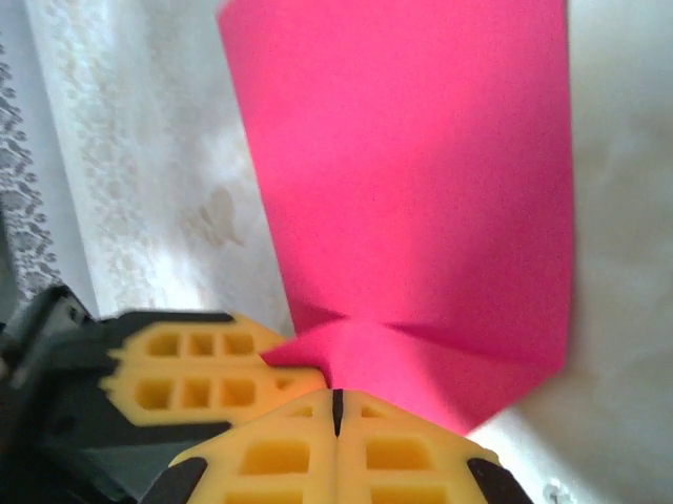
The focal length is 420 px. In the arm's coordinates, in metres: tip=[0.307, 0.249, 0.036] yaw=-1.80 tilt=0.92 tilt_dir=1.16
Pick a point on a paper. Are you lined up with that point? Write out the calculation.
Paper: at (407, 121)
Where the gripper would land if it went straight down: (416, 372)
Gap right in the picture ≈ -0.007 m
Gap up in the picture ≈ 0.063 m
Picture right, in the arm's axes = (cos(yaw), sin(yaw)) = (cos(-1.80), sin(-1.80)) = (-0.227, -0.974)
Picture up, in the arm's axes = (-sin(yaw), cos(yaw)) = (0.974, -0.227)
Move = gap right × picture right + gap up × picture up = -0.007 × (-0.227, -0.974) + 0.063 × (0.974, -0.227) = (0.063, -0.007) m
Goal = tip + move = (0.307, 0.249) + (0.063, -0.007) = (0.370, 0.242) m
Length of the move = √(0.063² + (-0.007)²) = 0.063 m
Lined up (within 0.02 m)? 0.063 ≥ 0.02, so no
